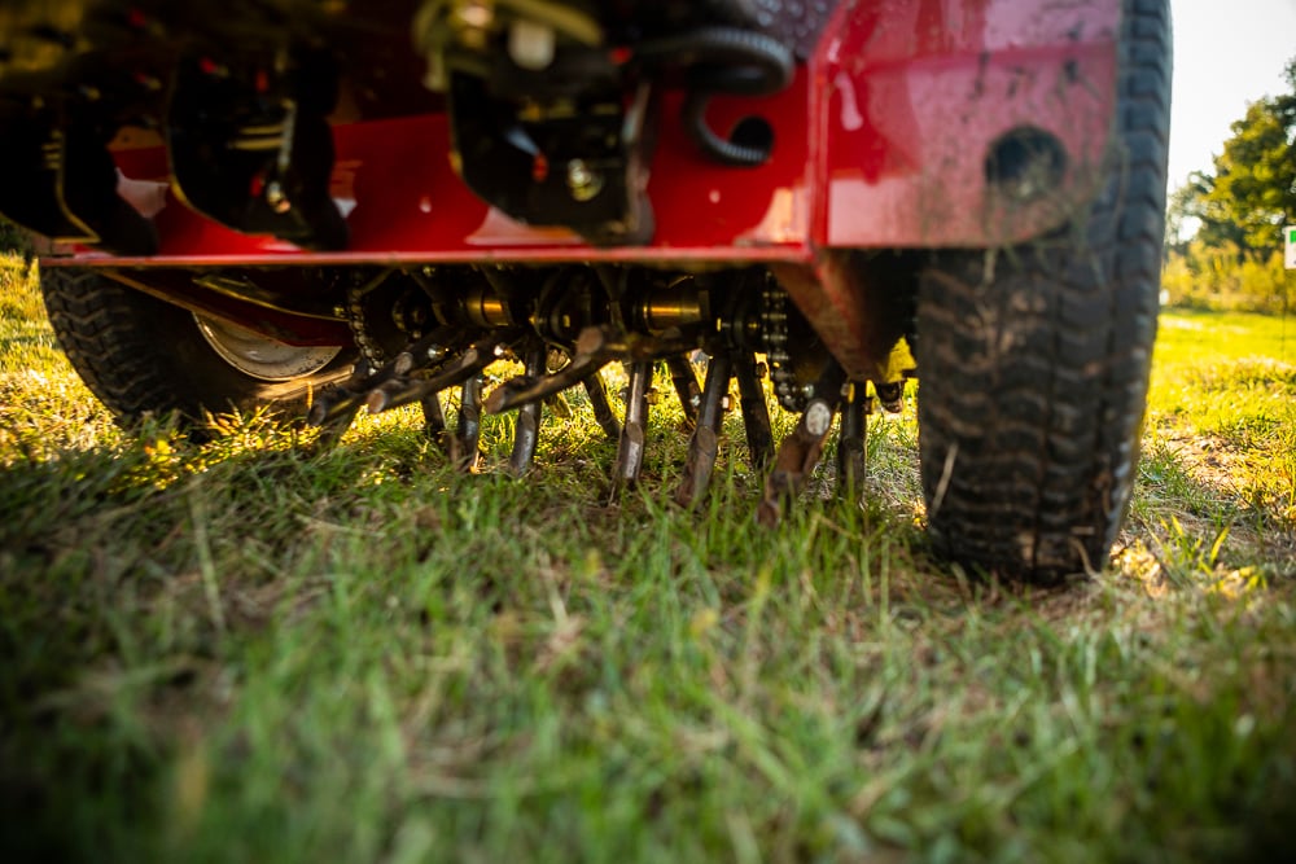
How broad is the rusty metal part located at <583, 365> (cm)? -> 3.2
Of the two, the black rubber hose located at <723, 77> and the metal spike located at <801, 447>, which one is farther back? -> metal spike
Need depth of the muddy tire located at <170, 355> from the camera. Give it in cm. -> 78.3
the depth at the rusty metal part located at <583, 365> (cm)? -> 66.8
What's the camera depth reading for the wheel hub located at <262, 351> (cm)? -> 88.7
